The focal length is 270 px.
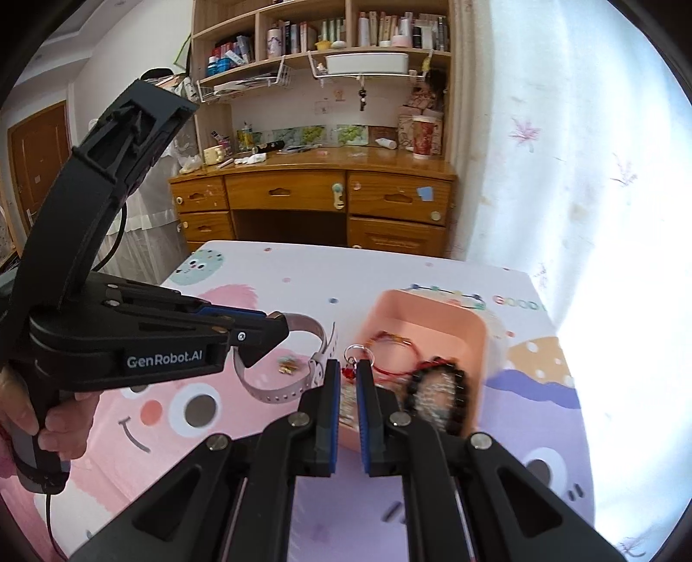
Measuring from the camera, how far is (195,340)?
0.288ft

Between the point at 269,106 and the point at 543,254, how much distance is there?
1.421m

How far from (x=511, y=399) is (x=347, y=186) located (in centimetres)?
76.5

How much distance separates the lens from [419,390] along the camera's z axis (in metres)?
0.239

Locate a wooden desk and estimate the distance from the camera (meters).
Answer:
[311,190], 0.843 meters

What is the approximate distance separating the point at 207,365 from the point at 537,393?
1.050 ft

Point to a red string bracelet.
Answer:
(392,356)

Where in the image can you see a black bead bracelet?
(460, 389)

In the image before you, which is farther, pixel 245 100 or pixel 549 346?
pixel 245 100

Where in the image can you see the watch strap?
(281, 391)

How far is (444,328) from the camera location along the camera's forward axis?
305 millimetres

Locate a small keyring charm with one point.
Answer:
(354,353)

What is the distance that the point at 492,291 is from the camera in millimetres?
375

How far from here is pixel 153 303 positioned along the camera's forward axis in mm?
128

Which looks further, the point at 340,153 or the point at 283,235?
the point at 283,235

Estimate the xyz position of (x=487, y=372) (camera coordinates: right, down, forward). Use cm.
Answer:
(16.0, 8.5, 26.4)

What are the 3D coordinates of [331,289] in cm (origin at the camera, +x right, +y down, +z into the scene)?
(-2.2, -1.2, 38.5)

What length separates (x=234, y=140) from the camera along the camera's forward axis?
47.36 inches

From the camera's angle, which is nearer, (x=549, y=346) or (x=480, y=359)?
(x=480, y=359)

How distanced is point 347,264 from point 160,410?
348 millimetres

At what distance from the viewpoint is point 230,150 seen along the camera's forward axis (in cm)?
117.2

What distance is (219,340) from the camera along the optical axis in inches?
3.87
